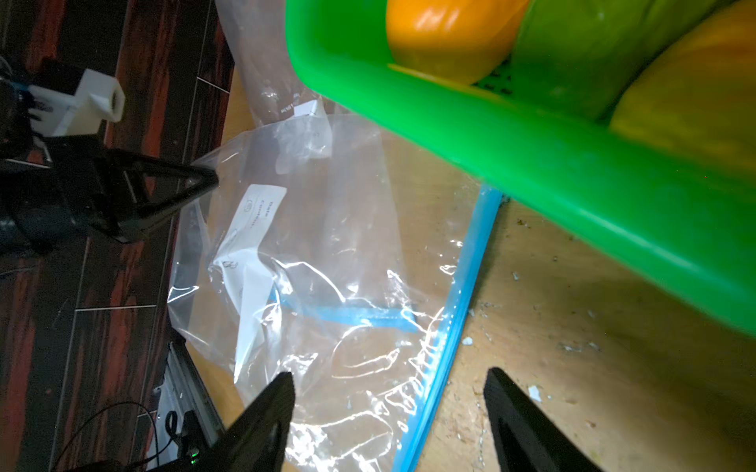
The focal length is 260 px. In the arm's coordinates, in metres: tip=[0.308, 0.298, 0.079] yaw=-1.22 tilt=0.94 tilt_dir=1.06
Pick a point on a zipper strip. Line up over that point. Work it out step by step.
Zipper strip: pixel (449, 327)
Going straight down, the gripper lands at: (470, 352)
Error right in the image ≈ -0.011 m
Error up in the image ≈ 0.011 m
Image right, in the arm's axes = (cos(yaw), sin(yaw)) = (cos(-1.22), sin(-1.22)) = (0.344, -0.939)
Image up, in the arm's axes = (-sin(yaw), cos(yaw)) = (0.939, 0.344)
Move = error right × image right + error up × image up = -0.011 × (0.344, -0.939) + 0.011 × (0.939, 0.344) = (0.007, 0.014) m
Goal = tip + move = (0.308, 0.298) + (0.007, 0.014) = (0.315, 0.312) m
Length of the move = √(0.007² + 0.014²) = 0.016 m
Lined up already (within 0.02 m)? 0.016 < 0.02, so yes
